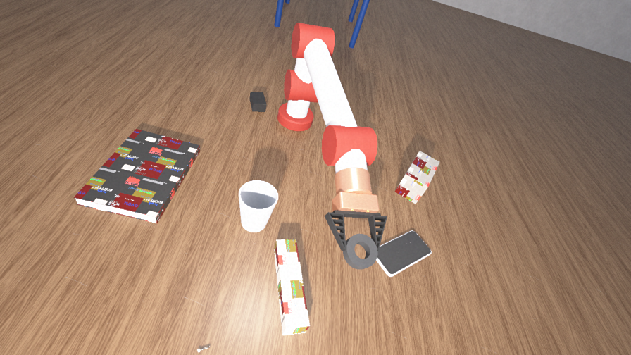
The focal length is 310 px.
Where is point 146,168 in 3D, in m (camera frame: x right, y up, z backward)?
(-0.388, 0.020, -0.715)

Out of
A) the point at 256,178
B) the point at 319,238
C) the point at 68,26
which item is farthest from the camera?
the point at 68,26

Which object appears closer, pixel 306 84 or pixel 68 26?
pixel 306 84

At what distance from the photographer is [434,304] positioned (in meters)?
0.681

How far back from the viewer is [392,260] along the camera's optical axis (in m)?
0.724

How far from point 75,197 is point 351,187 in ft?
1.808

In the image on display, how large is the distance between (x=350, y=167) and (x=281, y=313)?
0.306 m

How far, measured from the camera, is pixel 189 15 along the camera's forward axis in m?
1.371

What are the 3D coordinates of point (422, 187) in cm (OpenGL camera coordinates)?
(28.9, -2.8, -84.7)

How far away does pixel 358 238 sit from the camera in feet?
1.938

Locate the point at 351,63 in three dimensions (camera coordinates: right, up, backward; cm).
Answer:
(16.7, 52.8, -144.1)

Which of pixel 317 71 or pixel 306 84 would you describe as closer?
pixel 317 71

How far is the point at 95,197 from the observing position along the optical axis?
635 mm

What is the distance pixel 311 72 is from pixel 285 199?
325 mm

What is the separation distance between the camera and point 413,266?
29.01 inches

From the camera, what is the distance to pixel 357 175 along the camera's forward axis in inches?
24.45

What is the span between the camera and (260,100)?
1001 mm

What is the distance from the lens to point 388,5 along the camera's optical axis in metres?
2.281

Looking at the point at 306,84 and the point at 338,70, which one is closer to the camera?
the point at 306,84

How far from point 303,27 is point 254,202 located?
1.522 ft

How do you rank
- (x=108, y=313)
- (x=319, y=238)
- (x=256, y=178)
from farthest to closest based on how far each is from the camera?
(x=256, y=178) → (x=319, y=238) → (x=108, y=313)

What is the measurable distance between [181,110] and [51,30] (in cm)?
57.6

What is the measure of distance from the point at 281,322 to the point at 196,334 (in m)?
0.146
